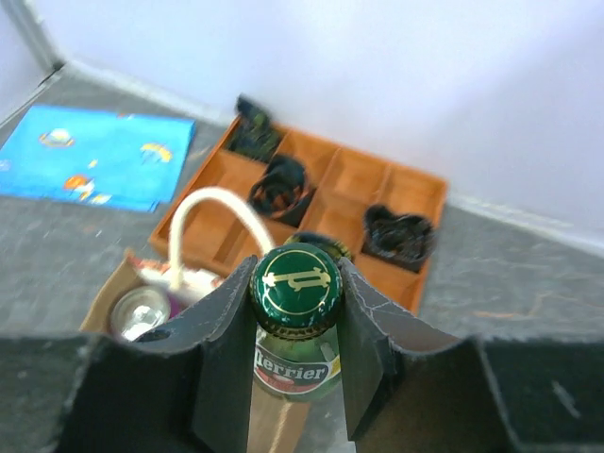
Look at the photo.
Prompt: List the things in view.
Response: Gripper, green-capped container, can, white handle, divided orange-brown tray, dark items, blue patterned item

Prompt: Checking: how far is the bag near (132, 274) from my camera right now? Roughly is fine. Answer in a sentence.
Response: The z-distance from the camera to the bag near (132, 274) is 14 in.

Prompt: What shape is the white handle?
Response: A curved arch

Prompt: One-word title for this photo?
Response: Grasping

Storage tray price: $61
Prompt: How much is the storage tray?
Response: $61

